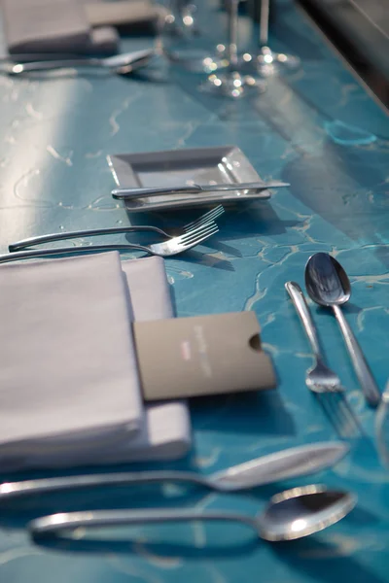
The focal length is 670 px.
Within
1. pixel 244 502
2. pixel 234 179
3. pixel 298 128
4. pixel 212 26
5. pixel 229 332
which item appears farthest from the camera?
pixel 212 26

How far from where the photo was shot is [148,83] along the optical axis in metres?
1.23

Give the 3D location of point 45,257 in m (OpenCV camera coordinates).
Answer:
(-0.17, -0.04, 0.75)

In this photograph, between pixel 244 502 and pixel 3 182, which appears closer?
pixel 244 502

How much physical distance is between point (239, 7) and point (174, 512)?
1.39 meters

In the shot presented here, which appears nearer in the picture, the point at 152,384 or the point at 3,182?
the point at 152,384

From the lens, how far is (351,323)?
0.65 meters

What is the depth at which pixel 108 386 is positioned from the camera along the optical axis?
0.54 metres

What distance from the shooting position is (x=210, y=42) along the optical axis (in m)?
1.41

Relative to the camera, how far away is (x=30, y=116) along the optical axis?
3.65 feet

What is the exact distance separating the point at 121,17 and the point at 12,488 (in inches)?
47.0

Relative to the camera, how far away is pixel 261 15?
1.45 meters

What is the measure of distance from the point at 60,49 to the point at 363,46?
581 millimetres

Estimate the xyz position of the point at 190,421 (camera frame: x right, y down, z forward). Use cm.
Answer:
(0, 10, 53)

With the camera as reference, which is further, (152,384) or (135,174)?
(135,174)

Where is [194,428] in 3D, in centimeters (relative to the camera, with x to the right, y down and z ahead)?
(0, 11, 54)

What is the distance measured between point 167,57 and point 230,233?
26.2 inches

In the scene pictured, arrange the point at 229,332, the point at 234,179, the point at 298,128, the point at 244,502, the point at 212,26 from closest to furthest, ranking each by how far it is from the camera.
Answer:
1. the point at 244,502
2. the point at 229,332
3. the point at 234,179
4. the point at 298,128
5. the point at 212,26

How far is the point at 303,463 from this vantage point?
1.59 feet

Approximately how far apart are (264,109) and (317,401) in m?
0.69

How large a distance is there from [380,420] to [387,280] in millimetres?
295

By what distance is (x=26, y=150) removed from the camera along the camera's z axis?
1008 mm

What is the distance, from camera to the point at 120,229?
30.3 inches
